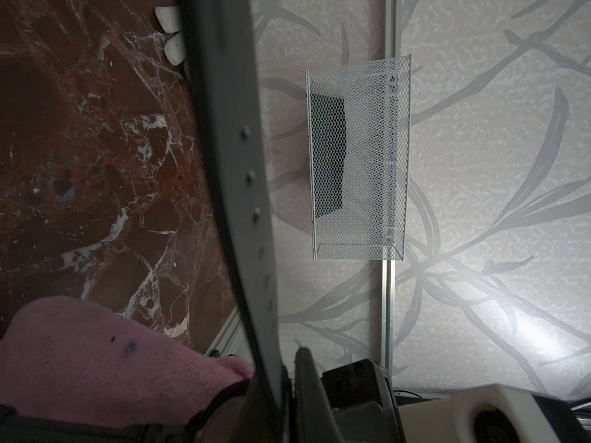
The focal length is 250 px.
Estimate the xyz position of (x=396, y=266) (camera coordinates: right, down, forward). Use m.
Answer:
(0.247, 0.105, 0.622)

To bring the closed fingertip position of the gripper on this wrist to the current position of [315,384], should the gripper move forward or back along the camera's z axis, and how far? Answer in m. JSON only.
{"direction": "back", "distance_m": 0.021}

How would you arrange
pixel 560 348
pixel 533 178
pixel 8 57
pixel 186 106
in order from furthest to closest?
pixel 560 348 → pixel 533 178 → pixel 186 106 → pixel 8 57

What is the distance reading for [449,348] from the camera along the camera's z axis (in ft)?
2.139

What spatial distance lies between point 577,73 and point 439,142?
254 mm

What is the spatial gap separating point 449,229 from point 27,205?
693 mm

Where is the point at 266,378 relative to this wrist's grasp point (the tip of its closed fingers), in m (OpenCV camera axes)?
(-0.004, -0.015, -0.036)

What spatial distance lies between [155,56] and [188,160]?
0.469 ft

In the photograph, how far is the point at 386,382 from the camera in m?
0.171

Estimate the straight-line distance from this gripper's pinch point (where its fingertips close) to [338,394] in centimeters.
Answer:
10.9

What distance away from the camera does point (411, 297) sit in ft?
2.080

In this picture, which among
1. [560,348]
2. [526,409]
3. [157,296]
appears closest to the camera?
[526,409]

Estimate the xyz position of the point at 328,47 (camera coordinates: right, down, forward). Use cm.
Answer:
(7.1, -35.2, 53.7)

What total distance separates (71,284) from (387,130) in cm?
55.6

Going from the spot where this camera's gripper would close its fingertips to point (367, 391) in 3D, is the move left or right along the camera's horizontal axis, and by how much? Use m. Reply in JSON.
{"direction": "right", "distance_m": 0.050}

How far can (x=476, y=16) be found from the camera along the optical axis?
49.0cm

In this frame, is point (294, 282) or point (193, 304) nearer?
point (193, 304)

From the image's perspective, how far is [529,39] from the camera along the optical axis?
487mm

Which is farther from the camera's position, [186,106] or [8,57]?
[186,106]

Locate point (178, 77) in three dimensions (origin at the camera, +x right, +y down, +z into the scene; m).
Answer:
(-0.190, -0.218, 0.394)

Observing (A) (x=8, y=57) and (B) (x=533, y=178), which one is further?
(B) (x=533, y=178)

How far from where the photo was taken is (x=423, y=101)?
53.6cm

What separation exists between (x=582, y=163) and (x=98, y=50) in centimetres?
83.4

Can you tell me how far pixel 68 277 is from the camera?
0.222 metres

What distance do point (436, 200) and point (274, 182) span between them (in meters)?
0.376

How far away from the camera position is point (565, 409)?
0.116m

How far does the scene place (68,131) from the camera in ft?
0.738
